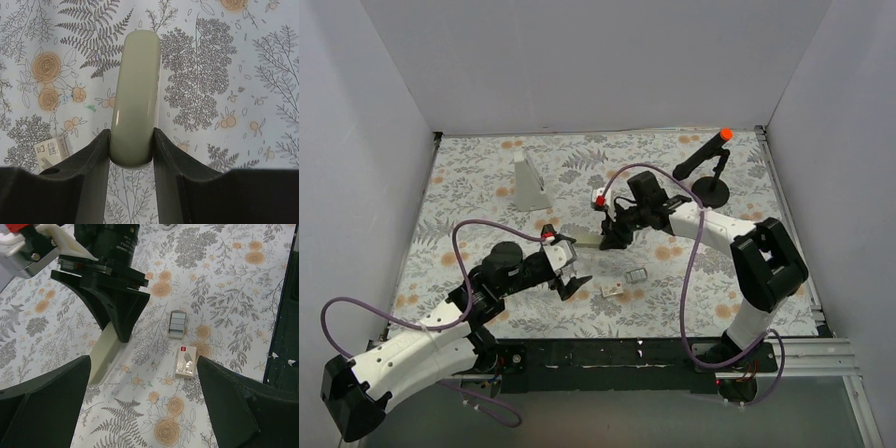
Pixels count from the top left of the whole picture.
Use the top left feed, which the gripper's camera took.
In the real world, how wide is the pale green stapler at (134, 94)? In cm, please. Digits only. 2.9
Work out how far the pale green stapler at (134, 94) is from the camera's viewpoint. In cm, please. Digits only. 13.7
Give an estimate of the overall length of the pale green stapler at (134, 94). In cm, please. Digits only. 10.2
